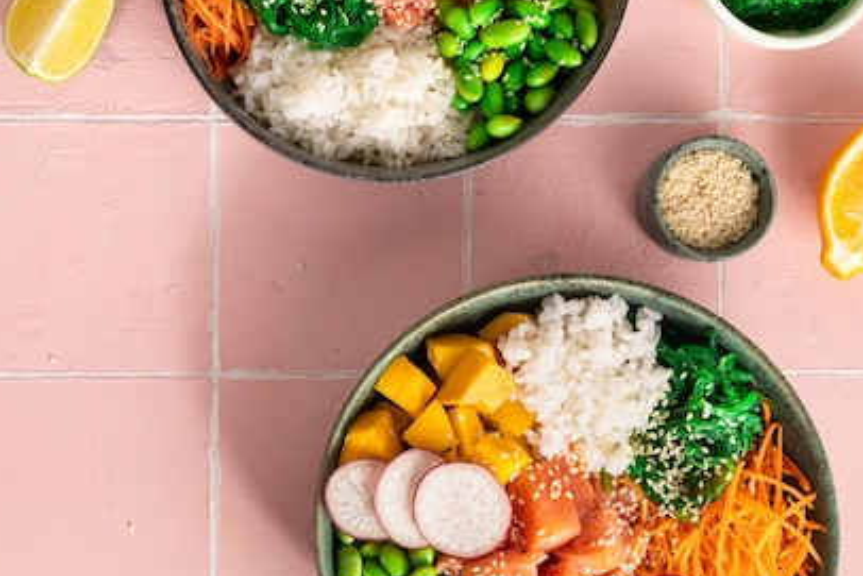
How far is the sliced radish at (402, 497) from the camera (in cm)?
88.0
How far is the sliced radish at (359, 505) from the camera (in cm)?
89.0
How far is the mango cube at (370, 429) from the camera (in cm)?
89.2
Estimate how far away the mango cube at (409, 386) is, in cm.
89.1
